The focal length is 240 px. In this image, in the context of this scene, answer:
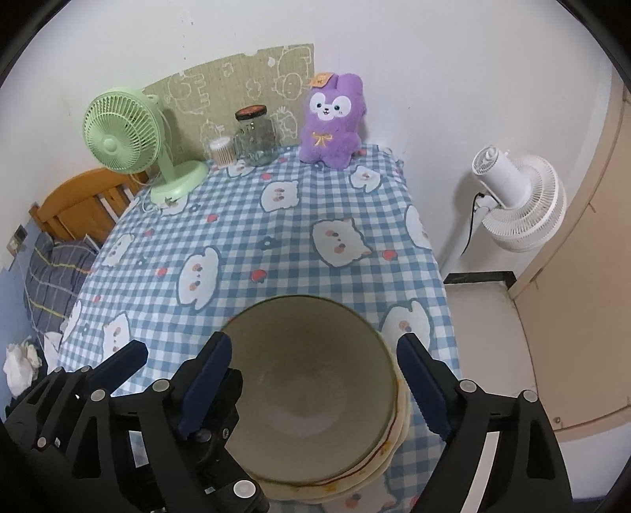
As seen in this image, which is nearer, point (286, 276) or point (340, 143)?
point (286, 276)

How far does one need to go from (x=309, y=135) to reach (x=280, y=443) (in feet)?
1.71

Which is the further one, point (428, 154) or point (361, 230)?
point (428, 154)

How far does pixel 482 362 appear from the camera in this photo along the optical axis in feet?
2.87

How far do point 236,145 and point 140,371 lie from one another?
48.9cm

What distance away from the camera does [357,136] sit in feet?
1.50

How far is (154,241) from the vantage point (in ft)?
1.36

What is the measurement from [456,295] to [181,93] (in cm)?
138.4

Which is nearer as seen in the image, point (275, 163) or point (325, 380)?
point (325, 380)

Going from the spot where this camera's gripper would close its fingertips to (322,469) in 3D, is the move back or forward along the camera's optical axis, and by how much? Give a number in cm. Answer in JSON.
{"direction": "back", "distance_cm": 2.6}

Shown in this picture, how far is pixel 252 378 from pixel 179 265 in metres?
0.29

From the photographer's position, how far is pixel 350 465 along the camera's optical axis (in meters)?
0.10

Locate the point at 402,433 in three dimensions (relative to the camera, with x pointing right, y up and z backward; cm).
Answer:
(8.3, -15.3, -18.0)

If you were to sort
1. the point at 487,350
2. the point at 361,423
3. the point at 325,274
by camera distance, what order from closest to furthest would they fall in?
the point at 361,423 → the point at 325,274 → the point at 487,350

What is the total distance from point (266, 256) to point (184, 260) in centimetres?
15.2

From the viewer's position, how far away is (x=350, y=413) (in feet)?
0.43

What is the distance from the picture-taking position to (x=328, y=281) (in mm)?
330

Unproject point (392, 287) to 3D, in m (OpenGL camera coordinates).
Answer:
(0.106, -0.022, -0.316)

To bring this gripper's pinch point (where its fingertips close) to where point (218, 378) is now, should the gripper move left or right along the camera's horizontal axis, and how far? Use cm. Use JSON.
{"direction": "left", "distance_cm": 4.1}

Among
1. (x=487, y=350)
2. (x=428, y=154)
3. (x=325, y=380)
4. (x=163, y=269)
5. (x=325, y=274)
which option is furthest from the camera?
(x=487, y=350)

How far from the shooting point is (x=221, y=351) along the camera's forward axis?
0.10m

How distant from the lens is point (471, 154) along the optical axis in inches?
21.55

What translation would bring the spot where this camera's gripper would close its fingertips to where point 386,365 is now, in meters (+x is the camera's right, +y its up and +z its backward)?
(0.042, -0.020, -0.003)

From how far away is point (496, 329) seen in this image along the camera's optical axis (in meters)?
0.95

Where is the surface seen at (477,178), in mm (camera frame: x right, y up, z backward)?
(396, 225, -460)

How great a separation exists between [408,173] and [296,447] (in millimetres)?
707

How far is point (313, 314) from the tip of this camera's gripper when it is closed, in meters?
0.04
